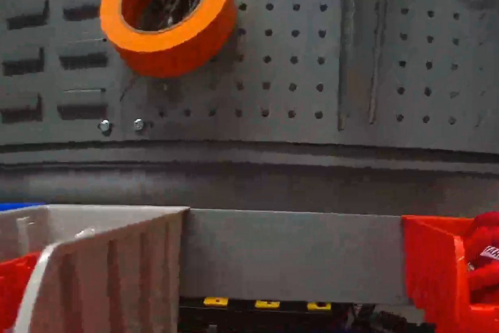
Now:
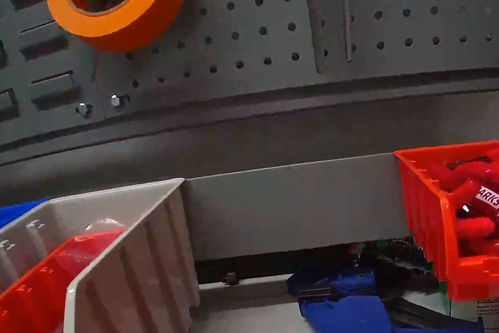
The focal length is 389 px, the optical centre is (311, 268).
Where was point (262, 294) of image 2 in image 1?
out of view
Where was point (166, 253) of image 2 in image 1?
[154, 271]
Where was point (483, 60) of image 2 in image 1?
[494, 146]
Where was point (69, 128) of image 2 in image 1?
[87, 141]
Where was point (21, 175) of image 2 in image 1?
[25, 185]
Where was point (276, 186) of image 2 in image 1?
[280, 230]
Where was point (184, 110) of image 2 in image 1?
[203, 146]
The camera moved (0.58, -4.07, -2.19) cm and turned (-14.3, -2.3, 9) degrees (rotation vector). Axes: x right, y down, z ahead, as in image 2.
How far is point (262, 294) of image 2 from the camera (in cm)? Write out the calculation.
In image 1: out of view, so can't triangulate
Depth ~ 47.3 cm
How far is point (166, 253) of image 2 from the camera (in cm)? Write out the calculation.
In image 1: (154, 271)
Lens distortion: small
With the camera's turn undone = (154, 271) rotated by (14.3, 2.3, -9) degrees = (163, 197)
Shift in y = 197 - 253 = -56 px
Pixels from centre = 197 - 268 = -71 px
Depth = (focal length * move down - pixels from centre * move ahead) / shift = (389 * (-4.07) - (-71) * (-2.19)) / (-56) = (-1583.23 - 155.49) / (-56) = -1738.72 / (-56) = 31.0 cm
